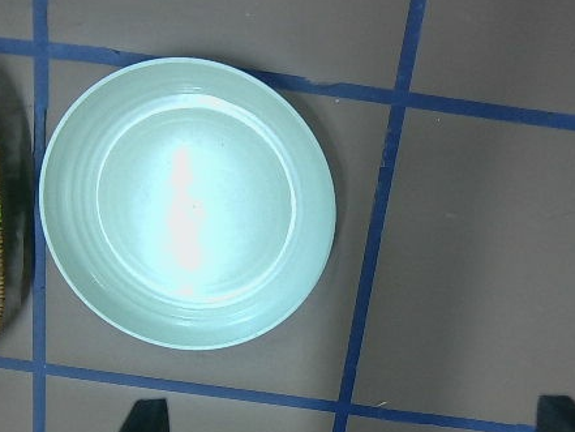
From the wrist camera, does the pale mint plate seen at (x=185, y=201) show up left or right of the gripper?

left

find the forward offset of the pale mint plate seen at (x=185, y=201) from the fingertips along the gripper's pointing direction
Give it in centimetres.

27.0cm

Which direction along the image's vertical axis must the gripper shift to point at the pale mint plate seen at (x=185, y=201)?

up

